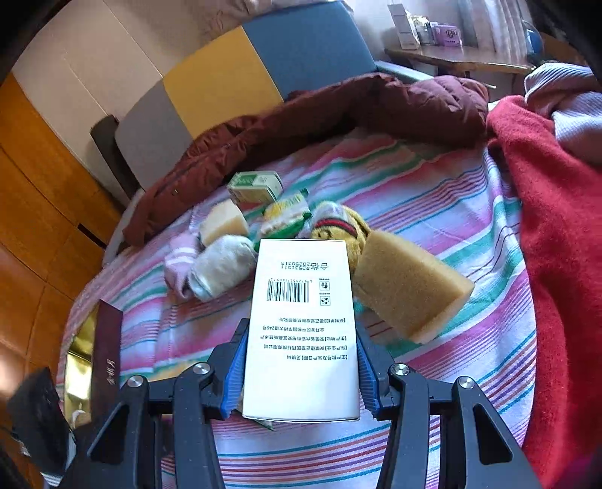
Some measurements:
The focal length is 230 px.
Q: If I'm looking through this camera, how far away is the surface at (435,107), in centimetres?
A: about 18 cm
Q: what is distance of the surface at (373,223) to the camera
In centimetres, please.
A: about 22 cm
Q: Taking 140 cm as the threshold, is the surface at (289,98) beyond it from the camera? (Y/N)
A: N
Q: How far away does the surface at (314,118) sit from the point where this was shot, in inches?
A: about 11 in
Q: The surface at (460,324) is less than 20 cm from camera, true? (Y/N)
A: Y
